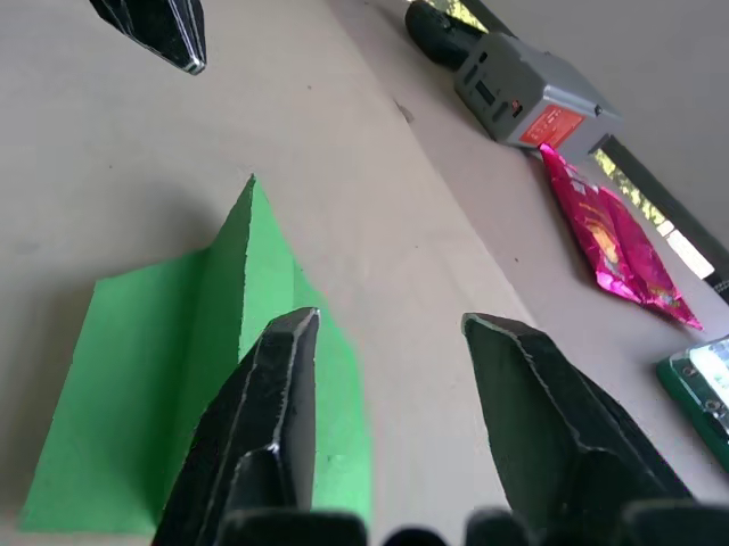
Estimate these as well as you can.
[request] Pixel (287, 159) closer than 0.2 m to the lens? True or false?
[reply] False.
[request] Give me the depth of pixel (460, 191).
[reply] 32.8 cm.
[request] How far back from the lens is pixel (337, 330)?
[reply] 20.2 cm.
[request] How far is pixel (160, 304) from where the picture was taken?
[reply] 15.6 cm.
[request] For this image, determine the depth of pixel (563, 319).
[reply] 28.5 cm.
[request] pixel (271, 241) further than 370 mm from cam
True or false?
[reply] False.
